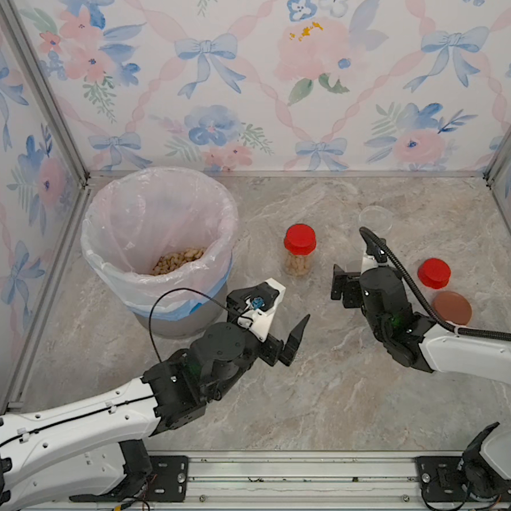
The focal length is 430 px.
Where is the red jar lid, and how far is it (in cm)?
(434, 273), 101.3 cm
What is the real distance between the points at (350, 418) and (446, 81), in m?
0.797
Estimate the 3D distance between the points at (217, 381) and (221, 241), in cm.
23.8
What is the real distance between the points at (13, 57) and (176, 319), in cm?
68.7
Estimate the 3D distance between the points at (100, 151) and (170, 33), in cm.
41.7
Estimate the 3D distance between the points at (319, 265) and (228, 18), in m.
0.598
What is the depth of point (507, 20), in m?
0.924
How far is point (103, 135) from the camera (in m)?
1.165
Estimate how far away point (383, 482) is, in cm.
77.0
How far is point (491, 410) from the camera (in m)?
0.836
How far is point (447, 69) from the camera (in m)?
1.020
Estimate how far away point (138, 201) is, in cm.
87.0
